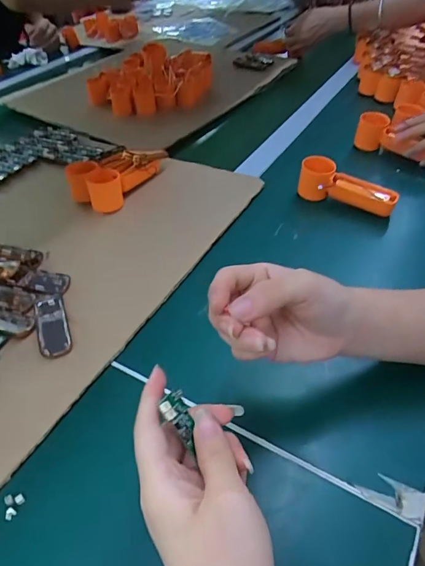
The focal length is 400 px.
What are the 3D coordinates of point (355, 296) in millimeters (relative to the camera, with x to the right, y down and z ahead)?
(104, 10, 291)

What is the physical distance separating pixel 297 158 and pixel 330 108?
194 mm

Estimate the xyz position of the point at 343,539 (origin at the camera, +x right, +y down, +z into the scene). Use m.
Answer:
(0.092, 0.179, 0.280)

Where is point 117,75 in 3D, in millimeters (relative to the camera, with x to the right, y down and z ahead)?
(-190, -417, 803)

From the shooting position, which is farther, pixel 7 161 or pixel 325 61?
pixel 325 61

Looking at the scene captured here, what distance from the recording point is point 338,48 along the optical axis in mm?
959

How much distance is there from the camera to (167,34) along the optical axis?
116.4cm

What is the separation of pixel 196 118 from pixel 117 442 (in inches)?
28.35

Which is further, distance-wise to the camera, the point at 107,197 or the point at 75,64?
the point at 75,64

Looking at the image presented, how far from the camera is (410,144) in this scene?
0.58m

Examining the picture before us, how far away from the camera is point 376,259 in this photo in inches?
25.31

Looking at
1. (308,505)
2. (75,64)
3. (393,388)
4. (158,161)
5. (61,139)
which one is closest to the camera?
(308,505)

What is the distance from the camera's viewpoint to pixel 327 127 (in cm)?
73.2

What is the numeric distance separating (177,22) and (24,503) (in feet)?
4.40

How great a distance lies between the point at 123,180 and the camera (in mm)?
544

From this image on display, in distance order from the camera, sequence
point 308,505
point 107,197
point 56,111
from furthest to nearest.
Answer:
point 56,111 → point 107,197 → point 308,505

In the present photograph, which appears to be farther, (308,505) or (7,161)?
(7,161)

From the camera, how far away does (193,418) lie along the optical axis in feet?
0.81

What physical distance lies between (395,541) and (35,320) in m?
0.35

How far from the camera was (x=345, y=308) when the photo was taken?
10.98 inches

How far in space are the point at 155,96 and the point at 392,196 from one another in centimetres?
49.1

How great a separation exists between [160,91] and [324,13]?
0.45m

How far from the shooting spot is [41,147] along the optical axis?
67.3 cm
